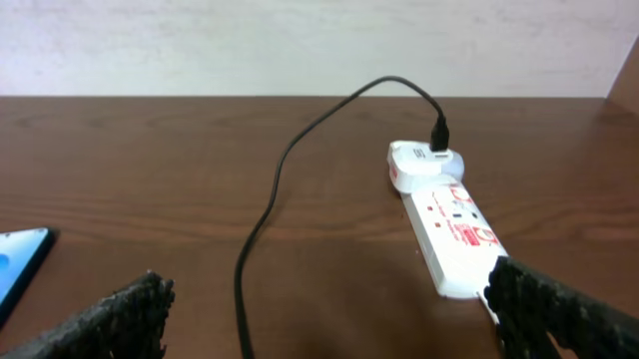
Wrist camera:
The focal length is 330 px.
**Could you work out how far sideways the hand must move to line up with the white adapter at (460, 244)?
1: right: 12.0 cm
2: left: 12.0 cm**
1

**The white adapter — depth?
1: 46.9 cm
2: 15.6 cm
3: 27.0 cm**
3

**Which way must you shift to be aligned with the phone: left or right?
1: left
2: right**
1

**From the camera, how far is the phone?
1: 16.4 cm
2: 28.9 cm**
2

